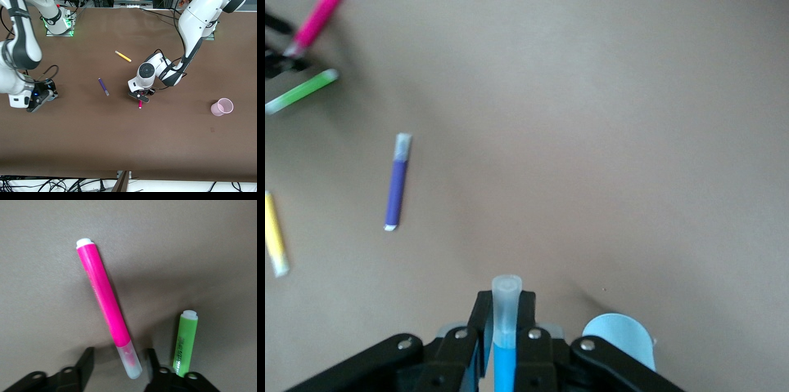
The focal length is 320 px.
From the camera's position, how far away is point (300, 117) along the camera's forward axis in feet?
1.536

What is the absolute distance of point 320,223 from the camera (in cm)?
47.9

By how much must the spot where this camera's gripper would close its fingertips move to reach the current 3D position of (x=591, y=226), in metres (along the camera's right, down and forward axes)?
(0.083, -0.026, 0.204)

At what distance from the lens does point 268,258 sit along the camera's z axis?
519mm

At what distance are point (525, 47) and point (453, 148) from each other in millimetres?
150

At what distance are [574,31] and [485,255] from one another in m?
0.287

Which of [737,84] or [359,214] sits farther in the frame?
[359,214]

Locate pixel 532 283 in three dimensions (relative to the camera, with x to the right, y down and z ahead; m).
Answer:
(0.005, 0.108, 0.395)

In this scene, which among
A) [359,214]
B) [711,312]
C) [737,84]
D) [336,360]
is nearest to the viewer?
[737,84]

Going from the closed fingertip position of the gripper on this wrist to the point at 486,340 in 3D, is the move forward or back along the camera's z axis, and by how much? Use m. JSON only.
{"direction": "back", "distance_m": 0.026}

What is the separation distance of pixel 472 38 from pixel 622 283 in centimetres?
34.3

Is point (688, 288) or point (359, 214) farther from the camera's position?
point (359, 214)

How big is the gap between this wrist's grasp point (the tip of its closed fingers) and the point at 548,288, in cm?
23.5

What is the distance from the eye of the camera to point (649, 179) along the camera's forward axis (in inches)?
13.60

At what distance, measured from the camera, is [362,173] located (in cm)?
44.8

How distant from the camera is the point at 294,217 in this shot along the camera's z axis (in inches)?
19.41

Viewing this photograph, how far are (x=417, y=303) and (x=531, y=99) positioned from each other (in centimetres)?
32.0

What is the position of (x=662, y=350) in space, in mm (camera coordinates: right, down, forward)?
(153, 177, 361)

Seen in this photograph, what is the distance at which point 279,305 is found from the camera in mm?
524

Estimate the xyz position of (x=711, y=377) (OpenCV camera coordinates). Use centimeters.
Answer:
(20.3, 20.2, 35.0)

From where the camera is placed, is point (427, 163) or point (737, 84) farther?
point (427, 163)

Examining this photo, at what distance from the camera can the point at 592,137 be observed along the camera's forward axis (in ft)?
1.170

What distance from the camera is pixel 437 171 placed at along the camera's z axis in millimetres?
415

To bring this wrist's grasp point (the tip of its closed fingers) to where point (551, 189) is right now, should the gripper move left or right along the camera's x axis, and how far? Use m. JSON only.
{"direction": "right", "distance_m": 0.037}

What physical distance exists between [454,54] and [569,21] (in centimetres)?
14.5

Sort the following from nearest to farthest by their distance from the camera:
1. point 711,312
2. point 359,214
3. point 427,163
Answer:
point 711,312
point 427,163
point 359,214

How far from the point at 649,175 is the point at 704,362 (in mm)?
218
